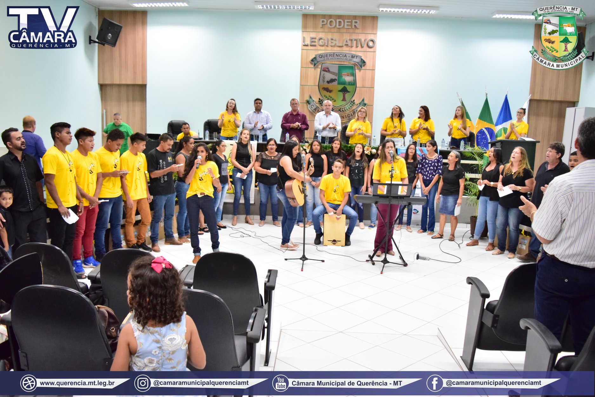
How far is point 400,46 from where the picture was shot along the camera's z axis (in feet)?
39.2

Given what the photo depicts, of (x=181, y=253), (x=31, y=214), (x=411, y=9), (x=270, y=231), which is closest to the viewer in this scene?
(x=31, y=214)

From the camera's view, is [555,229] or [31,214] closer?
[555,229]

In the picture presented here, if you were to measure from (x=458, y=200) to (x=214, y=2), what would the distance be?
25.5 ft

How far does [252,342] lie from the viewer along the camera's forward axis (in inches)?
95.9

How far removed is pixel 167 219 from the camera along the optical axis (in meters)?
6.62

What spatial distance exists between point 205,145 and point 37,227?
207 cm

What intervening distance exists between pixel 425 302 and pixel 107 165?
3.93 meters

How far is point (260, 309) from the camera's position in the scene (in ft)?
9.00

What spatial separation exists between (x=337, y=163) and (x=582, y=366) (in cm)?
469

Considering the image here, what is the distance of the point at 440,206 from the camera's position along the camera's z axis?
7695 mm

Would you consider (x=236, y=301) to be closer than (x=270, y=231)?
Yes

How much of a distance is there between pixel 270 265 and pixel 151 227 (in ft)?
6.33

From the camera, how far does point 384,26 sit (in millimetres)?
11867

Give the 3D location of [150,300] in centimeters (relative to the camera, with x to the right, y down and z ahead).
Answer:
(-60, 41, 186)

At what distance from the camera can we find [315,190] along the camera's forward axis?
769cm

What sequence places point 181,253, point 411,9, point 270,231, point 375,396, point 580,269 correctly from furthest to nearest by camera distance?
point 411,9
point 270,231
point 181,253
point 375,396
point 580,269

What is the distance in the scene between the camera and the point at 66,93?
10.7 metres

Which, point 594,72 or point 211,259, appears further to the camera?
point 594,72

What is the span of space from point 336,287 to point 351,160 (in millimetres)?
3451

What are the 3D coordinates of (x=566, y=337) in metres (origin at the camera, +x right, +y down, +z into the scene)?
(1.69, 0.87, 2.87)

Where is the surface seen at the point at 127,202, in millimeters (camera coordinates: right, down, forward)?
(-2157, 46, 5785)

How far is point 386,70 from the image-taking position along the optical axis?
12016 millimetres
